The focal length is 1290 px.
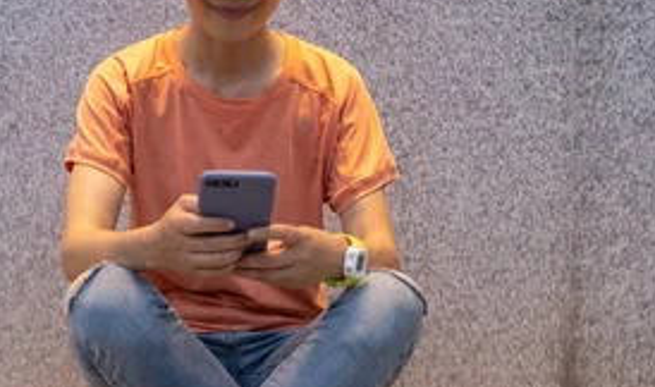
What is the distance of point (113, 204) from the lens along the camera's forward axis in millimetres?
3141

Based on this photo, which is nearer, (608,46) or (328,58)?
(328,58)

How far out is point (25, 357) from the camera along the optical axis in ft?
13.1

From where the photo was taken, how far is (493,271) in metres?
4.12

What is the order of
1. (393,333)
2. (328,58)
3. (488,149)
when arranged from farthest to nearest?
1. (488,149)
2. (328,58)
3. (393,333)

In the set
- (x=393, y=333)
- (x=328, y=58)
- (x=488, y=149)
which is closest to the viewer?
(x=393, y=333)

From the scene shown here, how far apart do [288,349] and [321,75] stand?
0.73m

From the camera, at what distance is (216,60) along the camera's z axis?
3.29m

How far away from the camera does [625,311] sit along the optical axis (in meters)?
4.17

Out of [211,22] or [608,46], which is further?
[608,46]

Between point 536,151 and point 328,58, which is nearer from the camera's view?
point 328,58

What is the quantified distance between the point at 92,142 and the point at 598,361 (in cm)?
186

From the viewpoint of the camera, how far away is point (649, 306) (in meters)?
4.18

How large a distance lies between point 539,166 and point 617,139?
0.26 m

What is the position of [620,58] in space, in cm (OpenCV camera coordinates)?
(90, -41, 414)

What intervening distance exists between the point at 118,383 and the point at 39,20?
4.72 ft

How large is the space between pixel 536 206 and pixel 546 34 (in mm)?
531

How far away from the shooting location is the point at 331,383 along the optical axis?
285 centimetres

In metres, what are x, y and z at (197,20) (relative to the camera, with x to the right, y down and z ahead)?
(-0.32, -0.43, 3.20)

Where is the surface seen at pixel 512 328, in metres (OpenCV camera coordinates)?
(0.58, 0.43, 4.14)

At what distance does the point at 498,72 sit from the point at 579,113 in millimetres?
284

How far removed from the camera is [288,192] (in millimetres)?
3304

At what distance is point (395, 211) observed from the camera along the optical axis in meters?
4.07
